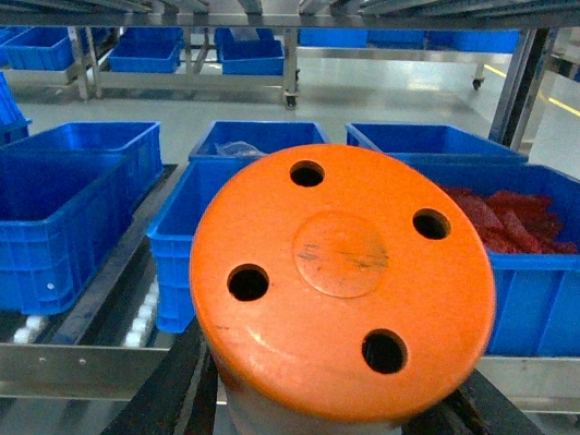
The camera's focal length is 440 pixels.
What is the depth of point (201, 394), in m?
0.073
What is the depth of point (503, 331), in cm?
61.8
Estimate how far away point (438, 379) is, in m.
0.062
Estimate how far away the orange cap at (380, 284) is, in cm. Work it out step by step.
True size ≈ 4.5 cm
Opposite edges: (191, 284), (493, 284)
Size in the image = 493 − 191 = 302 px
Depth = focal length × true size ÷ size in the image = 440 × 4.5 ÷ 302 = 6.6 cm
